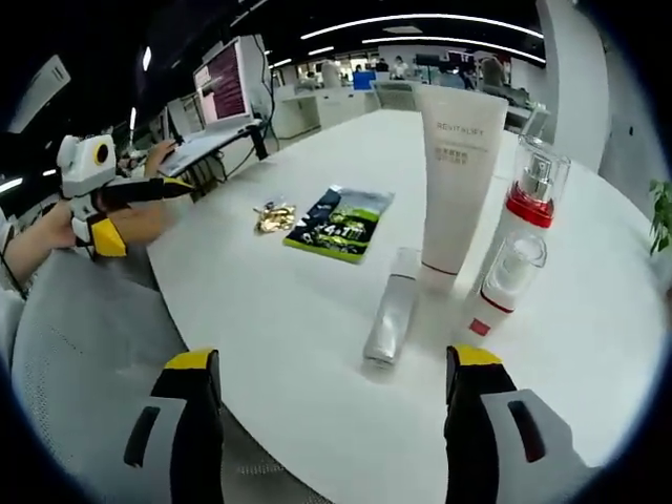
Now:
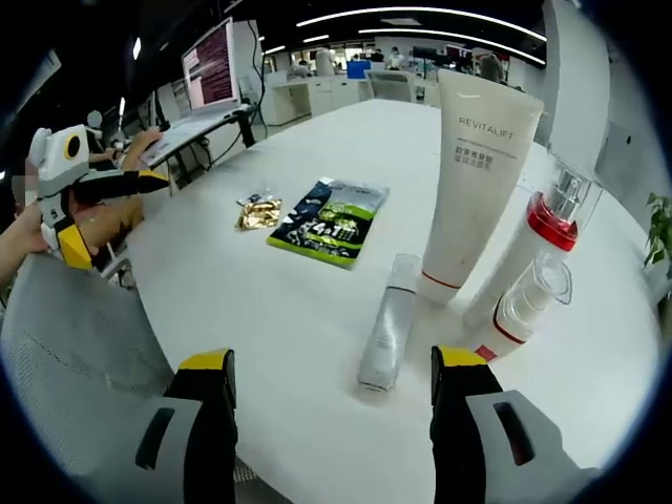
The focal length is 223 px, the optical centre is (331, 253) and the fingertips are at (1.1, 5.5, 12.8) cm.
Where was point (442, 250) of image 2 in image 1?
[436, 240]
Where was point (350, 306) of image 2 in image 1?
[358, 295]
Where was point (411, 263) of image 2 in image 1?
[412, 255]
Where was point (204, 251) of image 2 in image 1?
[224, 254]
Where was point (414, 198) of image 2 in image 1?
[416, 201]
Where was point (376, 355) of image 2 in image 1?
[381, 335]
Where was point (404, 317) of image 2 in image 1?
[406, 300]
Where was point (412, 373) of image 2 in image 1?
[415, 350]
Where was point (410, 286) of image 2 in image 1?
[410, 273]
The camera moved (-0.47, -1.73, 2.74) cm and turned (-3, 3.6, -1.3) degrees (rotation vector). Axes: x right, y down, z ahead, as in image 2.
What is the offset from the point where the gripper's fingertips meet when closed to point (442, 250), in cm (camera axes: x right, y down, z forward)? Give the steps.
Match in image 1: (436, 240)
Lens distortion: small
With the camera's turn undone = (436, 240) rotated by (3, -3.6, 1.3) degrees = (420, 231)
Disparity in x = 420 - 442 = -22 px
Pixels from centre = 420 - 331 = 89 px
Depth = (focal length * move right - pixels from centre * move ahead) / disparity = (223 * (-0.47) - 89 * 2.74) / (-22) = (-104.81 - 243.86) / (-22) = -348.67 / (-22) = 15.8 cm
Right of the camera: about 8.6 cm
Down from the camera: about -0.2 cm
From the fingertips = (right, down, depth) - fingertips = (8.6, -0.2, 15.8) - (1.1, 5.5, 12.8) = (7.5, -5.7, 3.0) cm
Between the fingers? no
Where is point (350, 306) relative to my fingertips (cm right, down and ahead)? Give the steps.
Match in image 1: (358, 295)
Lens distortion: small
With the camera's turn undone = (358, 295) rotated by (3, -3.6, 1.3) degrees = (343, 283)
Disparity in y = 283 - 306 = -23 px
Pixels from centre = 283 - 253 = 30 px
Depth = (focal length * move down - pixels from centre * move ahead) / disparity = (223 * (-1.73) - 30 * 2.74) / (-23) = (-385.79 - 82.2) / (-23) = -467.99 / (-23) = 20.3 cm
Right of the camera = (x - centre x) * depth / focal length = (350 - 331) * 20.3 / 223 = 1.7 cm
Down from the camera = (y - centre y) * depth / focal length = (306 - 253) * 20.3 / 223 = 4.8 cm
From the fingertips = (right, down, depth) - fingertips = (1.7, 4.8, 20.3) - (1.1, 5.5, 12.8) = (0.6, -0.7, 7.5) cm
Between the fingers? no
